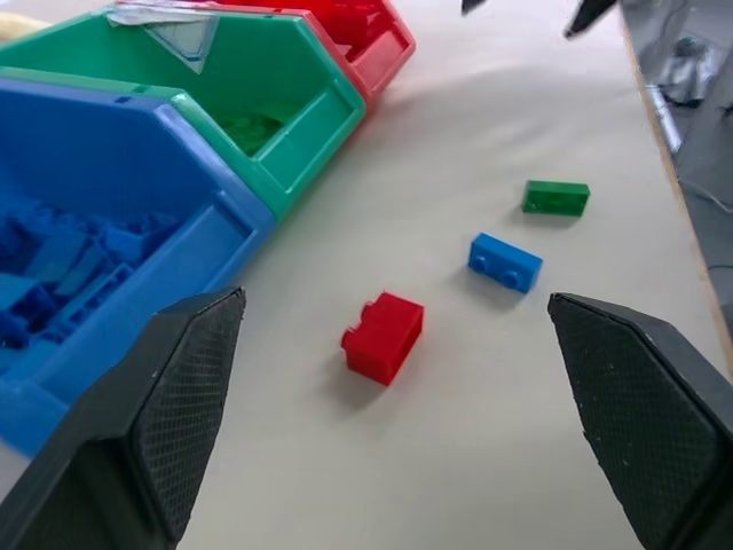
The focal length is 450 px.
<question>Which one is more in the foreground, point 582,119 or point 54,307?</question>
<answer>point 54,307</answer>
<question>How much distance separates the camera from point 166,447? Report lengths in cm.</question>
<answer>6.3</answer>
<question>how far past point 378,306 is point 478,84, depth-wise
Report lengths in cm.</question>
<answer>18.5</answer>
<question>Which one's nearer, point 307,421 or point 617,140?</question>
<answer>point 307,421</answer>
<question>What's the length of the vector from point 617,140 to point 54,307? Report lengths in cm.</question>
<answer>33.9</answer>
